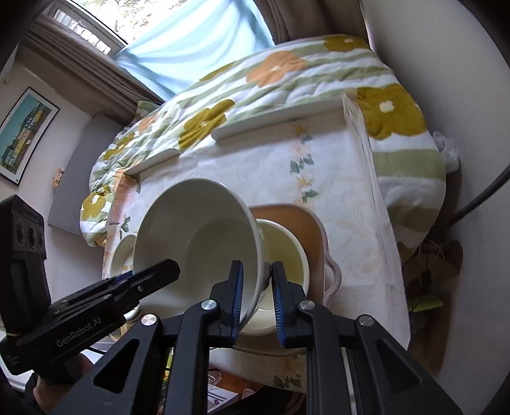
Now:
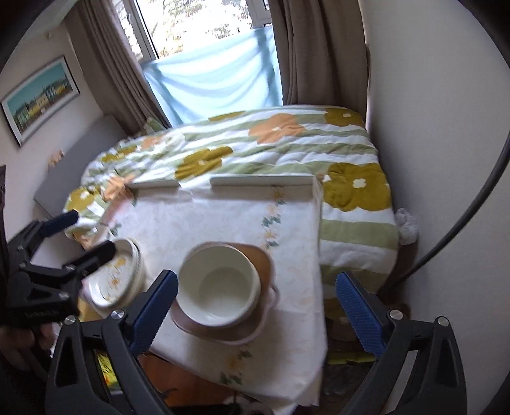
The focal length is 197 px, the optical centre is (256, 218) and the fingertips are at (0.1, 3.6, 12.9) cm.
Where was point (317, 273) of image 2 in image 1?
[383, 226]
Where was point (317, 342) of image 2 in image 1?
[394, 325]
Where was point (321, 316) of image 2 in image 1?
[399, 289]
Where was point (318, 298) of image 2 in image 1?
[390, 264]
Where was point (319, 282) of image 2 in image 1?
[389, 239]
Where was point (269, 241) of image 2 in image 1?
[305, 191]
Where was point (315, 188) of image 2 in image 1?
[350, 109]
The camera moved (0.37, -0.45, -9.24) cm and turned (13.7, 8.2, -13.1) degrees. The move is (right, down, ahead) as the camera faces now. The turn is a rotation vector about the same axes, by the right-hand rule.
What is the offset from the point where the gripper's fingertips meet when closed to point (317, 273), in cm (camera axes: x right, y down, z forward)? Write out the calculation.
In image 1: (383, 226)
Lens distortion: too large to triangulate
Depth by eye ≈ 24.8 cm
Right of the camera ≈ 8.2 cm
Down from the camera ≈ 7.4 cm
Offset = (right, down, depth) - fingertips = (8.2, 7.4, 24.8) - (0.1, 3.6, 12.9) = (8.1, 3.8, 11.9) cm
Is that point where the fingertips would close? no
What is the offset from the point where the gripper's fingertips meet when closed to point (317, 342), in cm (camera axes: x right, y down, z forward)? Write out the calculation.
In image 1: (394, 325)
Lens distortion: too large to triangulate
Depth by eye ≈ 19.8 cm
Right of the camera ≈ 7.5 cm
Down from the camera ≈ 15.2 cm
Offset = (right, down, depth) - fingertips = (7.5, 15.2, 19.8) - (0.1, 3.6, 12.9) = (7.4, 11.6, 6.9) cm
Is that point where the fingertips would close? no
